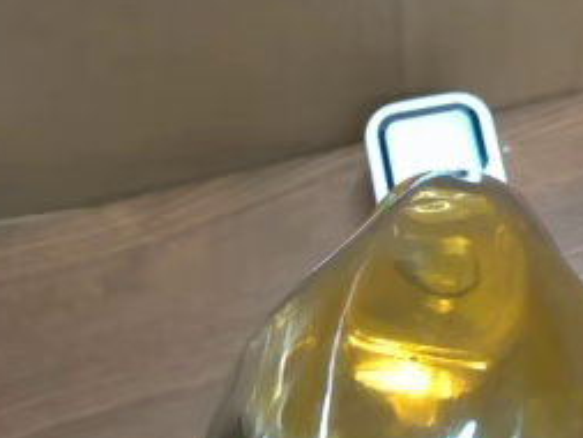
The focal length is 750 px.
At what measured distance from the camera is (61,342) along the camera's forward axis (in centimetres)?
58.4

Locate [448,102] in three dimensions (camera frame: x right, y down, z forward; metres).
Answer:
(0.109, -0.081, 0.510)

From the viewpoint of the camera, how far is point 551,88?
0.589 m

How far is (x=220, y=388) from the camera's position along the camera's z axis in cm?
54.3

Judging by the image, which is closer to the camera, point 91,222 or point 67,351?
point 67,351

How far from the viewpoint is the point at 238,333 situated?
55.9cm

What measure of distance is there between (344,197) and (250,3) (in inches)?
7.16

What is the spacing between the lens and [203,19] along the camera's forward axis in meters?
0.481

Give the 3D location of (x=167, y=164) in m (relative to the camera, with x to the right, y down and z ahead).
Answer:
(-0.095, -0.043, 0.614)

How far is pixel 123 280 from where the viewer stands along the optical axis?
0.598 m

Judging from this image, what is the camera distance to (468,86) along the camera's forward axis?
571mm

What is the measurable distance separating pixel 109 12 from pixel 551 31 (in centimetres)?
30.6

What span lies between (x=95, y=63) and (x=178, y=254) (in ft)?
0.535

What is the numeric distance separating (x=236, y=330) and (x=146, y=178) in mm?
151

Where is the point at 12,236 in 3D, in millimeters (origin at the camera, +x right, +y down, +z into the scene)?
(-216, 13, 637)

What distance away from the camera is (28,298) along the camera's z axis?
1.990 feet

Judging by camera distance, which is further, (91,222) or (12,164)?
(91,222)

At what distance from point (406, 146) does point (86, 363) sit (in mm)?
278

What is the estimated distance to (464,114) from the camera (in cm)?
50.6

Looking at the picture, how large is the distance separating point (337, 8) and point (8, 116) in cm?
23.6
